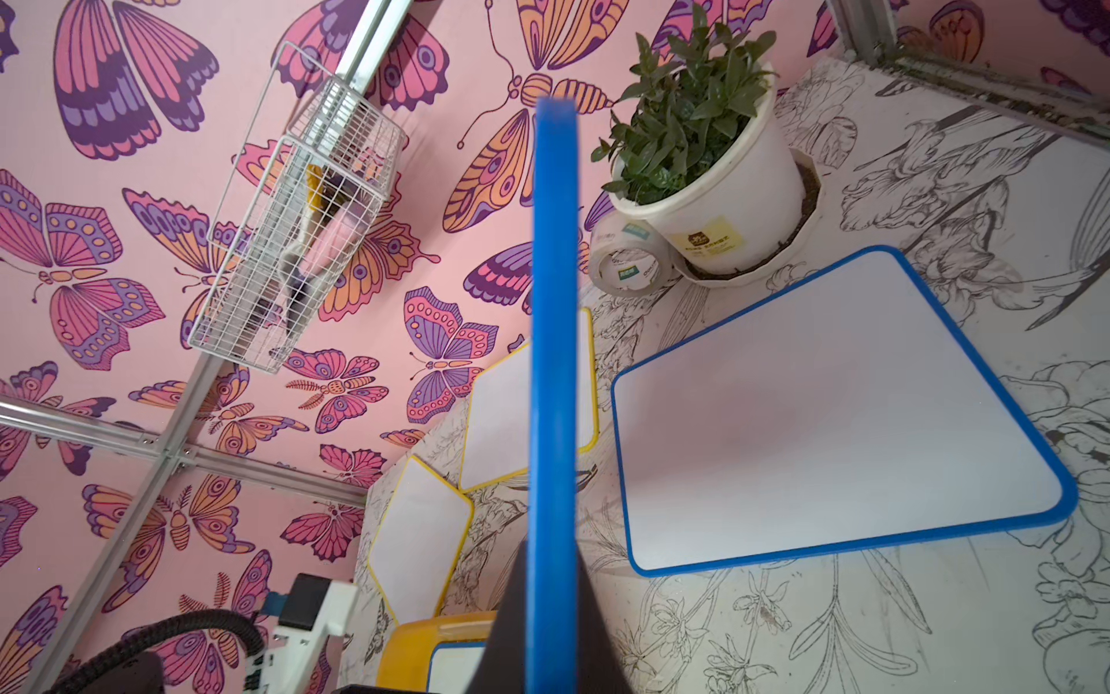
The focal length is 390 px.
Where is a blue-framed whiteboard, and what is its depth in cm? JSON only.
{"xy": [822, 427], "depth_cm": 31.4}
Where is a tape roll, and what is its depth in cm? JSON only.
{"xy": [618, 244], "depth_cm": 45.2}
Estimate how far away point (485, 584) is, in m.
0.525
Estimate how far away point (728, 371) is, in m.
0.392
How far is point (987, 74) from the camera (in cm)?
36.5
